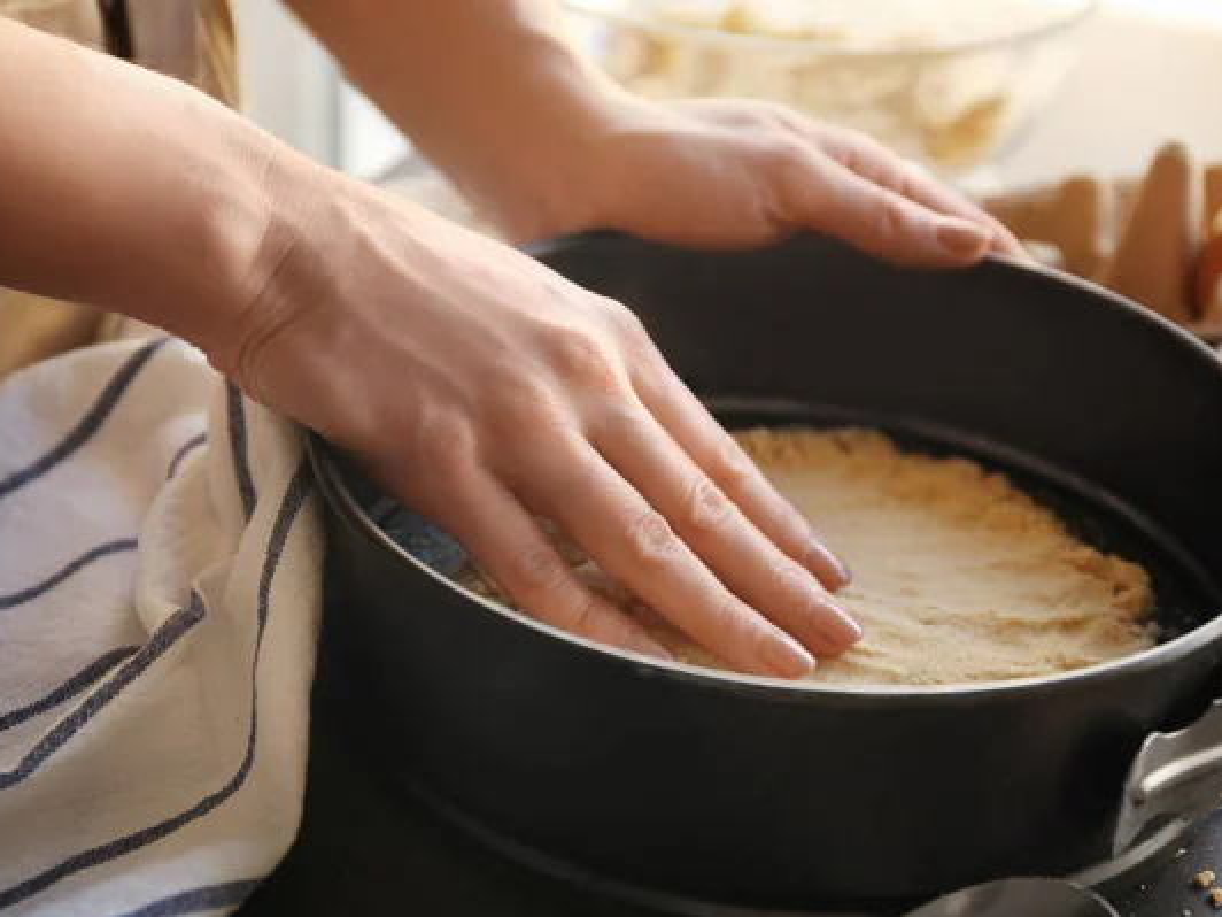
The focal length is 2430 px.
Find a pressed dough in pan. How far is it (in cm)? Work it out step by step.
Position in the image: (931, 568)
Edge pixels: (469, 568), (1151, 623)
Apparent span = sqrt((1151 - 469)^2 + (623 - 568)^2) = 684 px
Actual span: about 18.7 cm
Depth = focal length * actual span / apparent span = 2430 * 18.7 / 684 = 66.4 cm
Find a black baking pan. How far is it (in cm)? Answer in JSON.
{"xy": [862, 745], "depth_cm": 50.7}
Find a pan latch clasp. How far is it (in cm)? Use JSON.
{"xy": [1220, 734], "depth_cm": 53.7}
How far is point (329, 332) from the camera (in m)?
0.57
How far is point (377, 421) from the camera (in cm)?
57.3
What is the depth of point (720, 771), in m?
0.52
